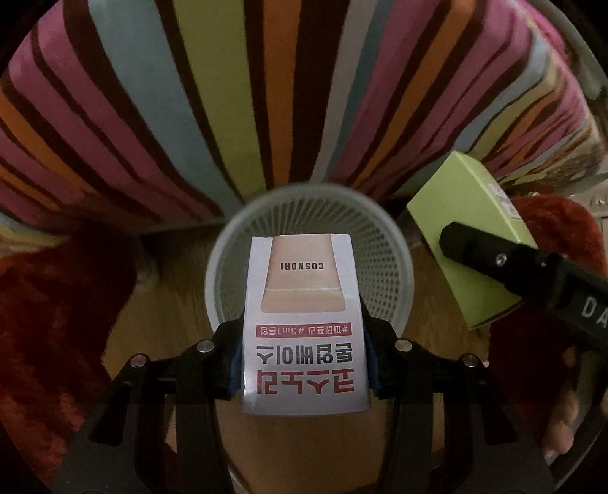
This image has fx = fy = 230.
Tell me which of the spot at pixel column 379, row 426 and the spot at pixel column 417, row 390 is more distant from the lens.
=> The spot at pixel column 379, row 426
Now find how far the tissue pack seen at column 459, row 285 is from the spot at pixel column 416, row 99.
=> Not in view
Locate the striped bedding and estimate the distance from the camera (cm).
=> column 266, row 95, 11 centimeters
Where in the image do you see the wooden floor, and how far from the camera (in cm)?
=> column 179, row 304, 43 centimeters
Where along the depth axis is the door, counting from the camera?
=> Not in the image
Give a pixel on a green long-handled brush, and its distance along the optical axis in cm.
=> Not found
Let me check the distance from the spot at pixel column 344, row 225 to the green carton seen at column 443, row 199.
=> 23 centimeters
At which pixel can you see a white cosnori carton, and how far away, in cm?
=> column 304, row 327, 8 centimeters
